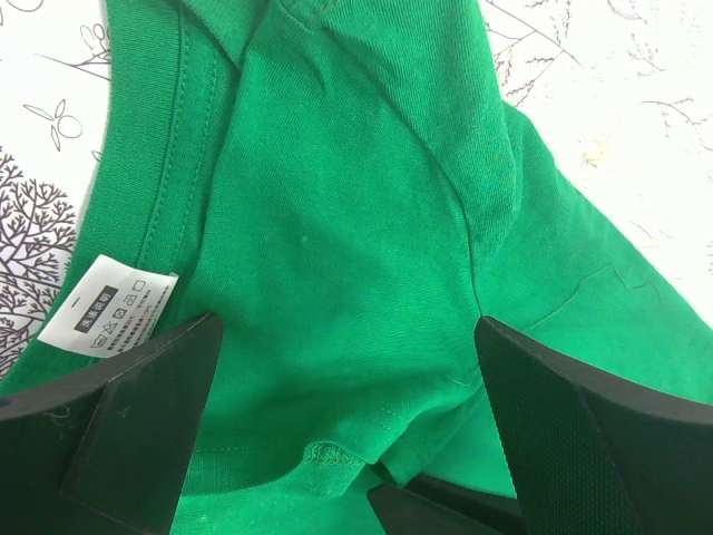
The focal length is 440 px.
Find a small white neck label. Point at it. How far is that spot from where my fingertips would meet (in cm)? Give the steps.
Where the fingertips would meet: at (343, 324), depth ≈ 14.9 cm
Small white neck label: at (109, 314), depth ≈ 12.8 cm
Forward = object depth - fingertip depth = 12.8 - 14.9 = -2.1 cm
Right of the fingertips ≈ -6.9 cm
Down from the fingertips ≈ -0.5 cm
Distance = √(forward² + right² + down²) = √((-2.1)² + (-6.9)² + (-0.5)²) = 7.2 cm
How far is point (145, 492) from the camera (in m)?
0.098
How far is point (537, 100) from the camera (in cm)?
18.9
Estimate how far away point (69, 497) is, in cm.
7.2
